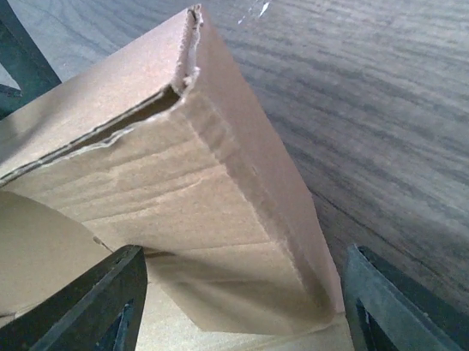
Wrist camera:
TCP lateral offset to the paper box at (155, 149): left: 18 mm
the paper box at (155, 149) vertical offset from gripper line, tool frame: up: 43 mm
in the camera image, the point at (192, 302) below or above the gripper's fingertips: below
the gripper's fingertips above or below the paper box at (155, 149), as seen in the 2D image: below
